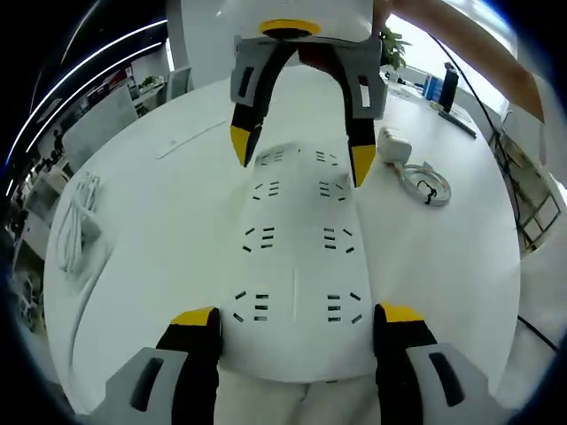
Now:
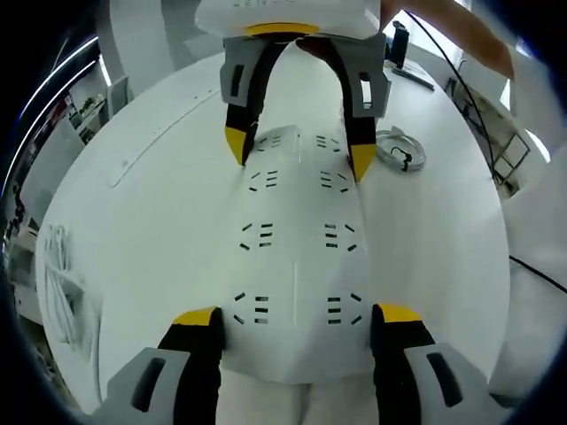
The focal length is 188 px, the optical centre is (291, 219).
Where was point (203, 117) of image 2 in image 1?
hidden
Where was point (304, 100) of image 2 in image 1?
hidden
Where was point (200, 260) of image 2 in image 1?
[216, 237]
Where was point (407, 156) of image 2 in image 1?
[432, 191]
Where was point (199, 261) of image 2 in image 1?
[215, 237]
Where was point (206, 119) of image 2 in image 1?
hidden
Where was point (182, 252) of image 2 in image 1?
[202, 226]
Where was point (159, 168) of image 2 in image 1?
[204, 155]
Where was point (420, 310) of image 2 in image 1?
hidden
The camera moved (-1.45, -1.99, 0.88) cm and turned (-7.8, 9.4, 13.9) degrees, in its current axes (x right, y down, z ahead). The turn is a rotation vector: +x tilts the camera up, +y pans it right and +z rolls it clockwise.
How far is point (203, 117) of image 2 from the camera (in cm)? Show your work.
In image 1: hidden, so can't triangulate
Estimated depth ~ 24.8 cm
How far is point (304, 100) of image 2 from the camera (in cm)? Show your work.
In image 1: hidden, so can't triangulate
Estimated depth ~ 25.7 cm
